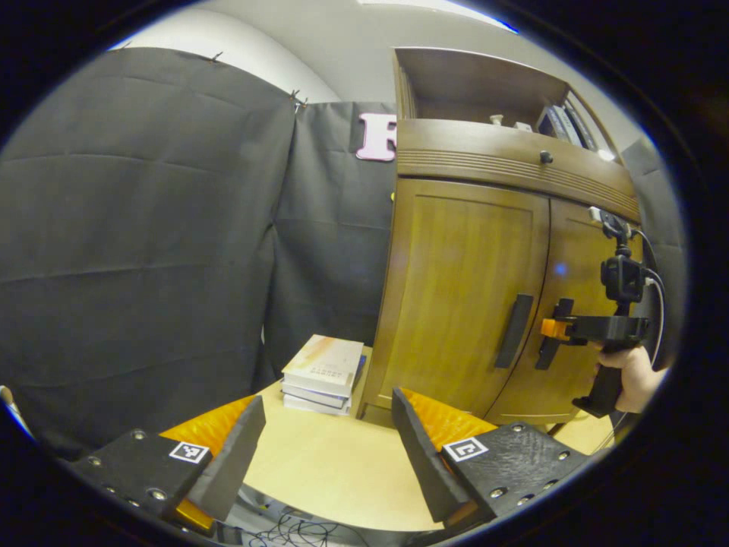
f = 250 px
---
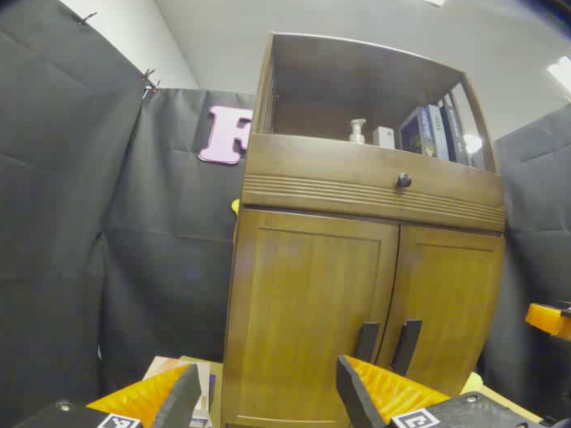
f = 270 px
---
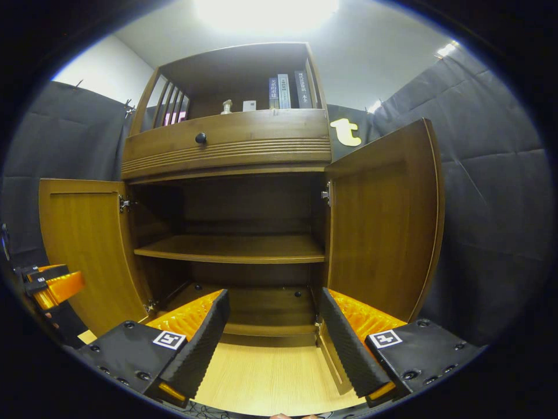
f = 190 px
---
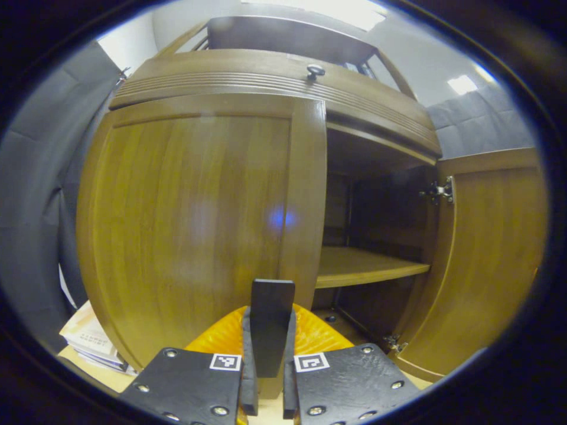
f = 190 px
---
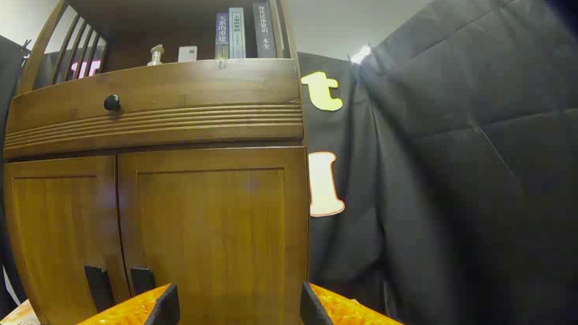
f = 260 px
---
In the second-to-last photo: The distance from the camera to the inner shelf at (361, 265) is 302 millimeters.
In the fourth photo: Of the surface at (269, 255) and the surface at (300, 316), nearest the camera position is the surface at (300, 316).
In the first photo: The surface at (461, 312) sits 362 millimeters from the camera.
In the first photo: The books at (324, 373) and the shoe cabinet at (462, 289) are 394 millimeters apart.
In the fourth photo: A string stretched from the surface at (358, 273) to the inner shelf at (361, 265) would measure 53 millimeters.
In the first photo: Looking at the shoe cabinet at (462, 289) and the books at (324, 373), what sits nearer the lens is the shoe cabinet.
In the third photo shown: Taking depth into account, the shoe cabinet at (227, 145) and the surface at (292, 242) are 357 millimeters apart.
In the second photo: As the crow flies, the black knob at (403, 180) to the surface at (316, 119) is 568 millimeters.
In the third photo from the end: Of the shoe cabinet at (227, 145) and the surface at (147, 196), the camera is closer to the shoe cabinet at (227, 145).
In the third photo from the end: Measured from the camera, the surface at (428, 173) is 110 millimeters away.
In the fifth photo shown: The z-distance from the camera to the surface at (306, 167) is 350 millimeters.
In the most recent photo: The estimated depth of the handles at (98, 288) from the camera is 247 millimeters.
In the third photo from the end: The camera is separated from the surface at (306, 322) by 510 millimeters.
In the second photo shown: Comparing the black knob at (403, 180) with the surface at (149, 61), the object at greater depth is the surface at (149, 61).
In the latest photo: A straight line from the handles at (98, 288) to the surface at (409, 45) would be 1334 millimeters long.
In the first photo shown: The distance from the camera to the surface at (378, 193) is 1044 millimeters.
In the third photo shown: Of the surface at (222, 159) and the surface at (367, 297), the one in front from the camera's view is the surface at (367, 297).
